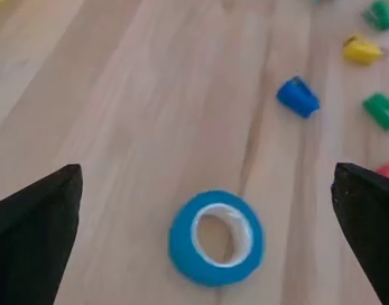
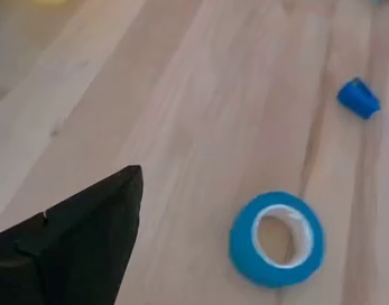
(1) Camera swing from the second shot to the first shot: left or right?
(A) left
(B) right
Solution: (B)
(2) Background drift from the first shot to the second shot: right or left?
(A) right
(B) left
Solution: (A)
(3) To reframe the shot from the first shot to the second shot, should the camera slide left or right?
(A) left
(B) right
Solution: (A)
